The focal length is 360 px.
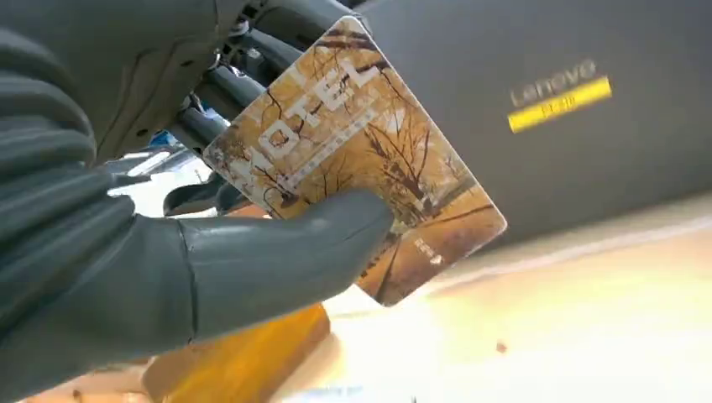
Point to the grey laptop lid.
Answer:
(571, 110)

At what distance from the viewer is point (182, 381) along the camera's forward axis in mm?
211
